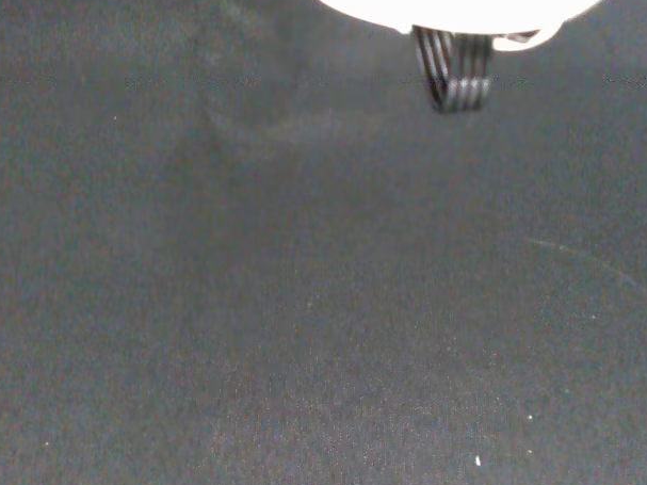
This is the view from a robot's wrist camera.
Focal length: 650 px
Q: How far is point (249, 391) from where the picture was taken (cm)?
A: 23.8 centimetres.
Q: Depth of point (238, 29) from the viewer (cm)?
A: 24.5 centimetres.
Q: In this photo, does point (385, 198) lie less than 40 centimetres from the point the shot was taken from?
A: Yes.
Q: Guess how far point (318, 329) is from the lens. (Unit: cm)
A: 23.8 centimetres.
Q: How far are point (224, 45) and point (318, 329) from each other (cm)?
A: 11.2 centimetres.
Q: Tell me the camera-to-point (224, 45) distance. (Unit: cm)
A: 24.6 centimetres.
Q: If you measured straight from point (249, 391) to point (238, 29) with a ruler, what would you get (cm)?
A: 13.5 centimetres.
